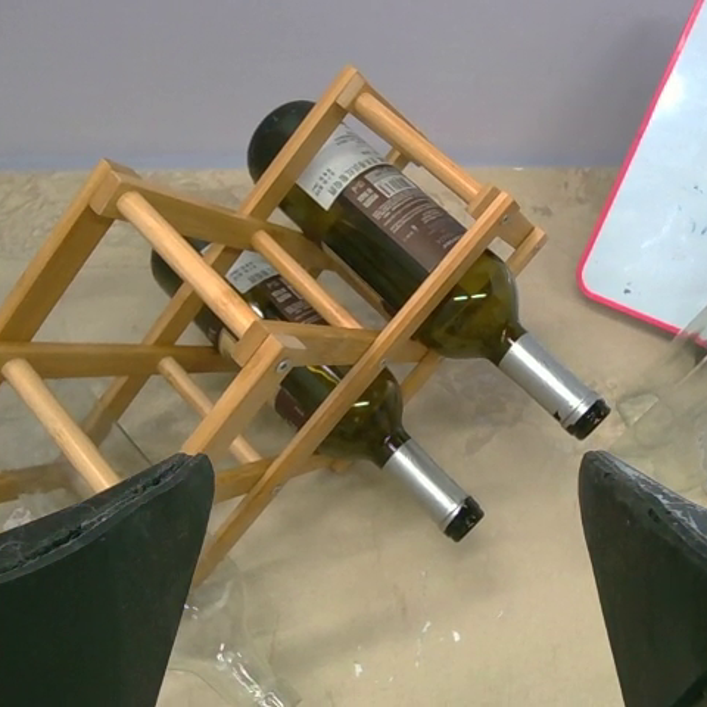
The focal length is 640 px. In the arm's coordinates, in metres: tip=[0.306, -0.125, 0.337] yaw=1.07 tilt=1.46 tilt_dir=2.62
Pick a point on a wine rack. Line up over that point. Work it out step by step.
Wine rack: at (2, 360)
Where the gripper would land: (306, 686)
Offset right in the image ~ -0.168 m
Offset up in the image ~ 0.109 m
Image right, in the arm's axes = (cos(yaw), sin(yaw)) = (cos(1.07), sin(1.07)) = (0.480, 0.877)
Image up, in the arm's axes = (-sin(yaw), cos(yaw)) = (-0.877, 0.480)
Move = offset right * image right + offset up * image up = -0.168 * (0.480, 0.877) + 0.109 * (-0.877, 0.480) = (-0.176, -0.095) m
Goal = tip + move = (0.306, -0.125) + (-0.176, -0.095) = (0.130, -0.220) m
Length of the move = sqrt((-0.176)**2 + (-0.095)**2) = 0.200 m
Lined up to begin with (within 0.02 m)? 0.200 >= 0.02, so no
